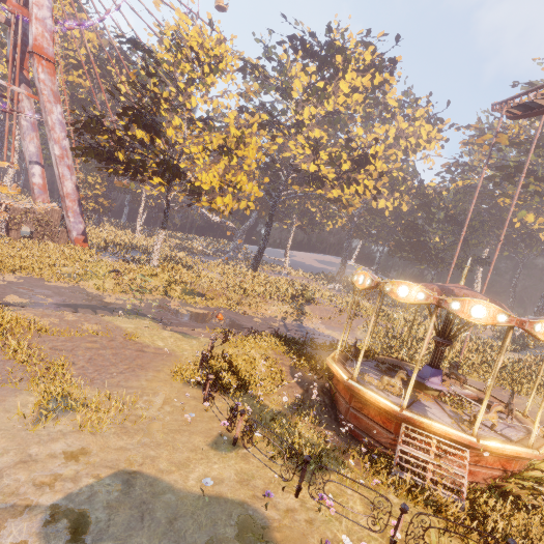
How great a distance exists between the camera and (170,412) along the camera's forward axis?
889 cm

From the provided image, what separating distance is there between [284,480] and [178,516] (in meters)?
2.37

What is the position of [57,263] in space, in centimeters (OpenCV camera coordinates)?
(-1653, -59, 2510)

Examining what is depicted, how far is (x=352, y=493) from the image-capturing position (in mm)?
7819

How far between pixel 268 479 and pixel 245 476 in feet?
1.82

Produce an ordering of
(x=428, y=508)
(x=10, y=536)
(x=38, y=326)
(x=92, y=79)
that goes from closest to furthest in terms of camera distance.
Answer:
(x=10, y=536), (x=428, y=508), (x=38, y=326), (x=92, y=79)

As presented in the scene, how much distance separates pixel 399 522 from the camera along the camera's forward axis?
20.2 ft

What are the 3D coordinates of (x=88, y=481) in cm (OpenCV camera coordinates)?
(-347, 396, 595)

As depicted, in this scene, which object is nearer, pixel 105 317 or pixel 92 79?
pixel 105 317

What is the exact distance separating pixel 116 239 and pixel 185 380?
43.9m

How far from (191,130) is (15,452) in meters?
30.1

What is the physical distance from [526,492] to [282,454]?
265 inches

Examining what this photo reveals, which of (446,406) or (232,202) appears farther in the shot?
(232,202)

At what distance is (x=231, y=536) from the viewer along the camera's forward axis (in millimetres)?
5636

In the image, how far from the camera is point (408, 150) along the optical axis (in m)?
63.6

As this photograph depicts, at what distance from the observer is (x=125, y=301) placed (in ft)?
69.5

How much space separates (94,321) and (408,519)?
1350cm

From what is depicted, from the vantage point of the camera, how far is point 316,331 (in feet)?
91.9

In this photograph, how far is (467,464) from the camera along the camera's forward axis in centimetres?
876

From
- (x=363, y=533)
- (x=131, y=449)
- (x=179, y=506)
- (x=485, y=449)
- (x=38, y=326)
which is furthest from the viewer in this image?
(x=38, y=326)

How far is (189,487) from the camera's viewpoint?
21.2 ft

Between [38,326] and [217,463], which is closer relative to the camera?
[217,463]

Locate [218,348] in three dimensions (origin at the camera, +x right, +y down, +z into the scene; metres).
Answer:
(-2.46, 3.49, 14.73)
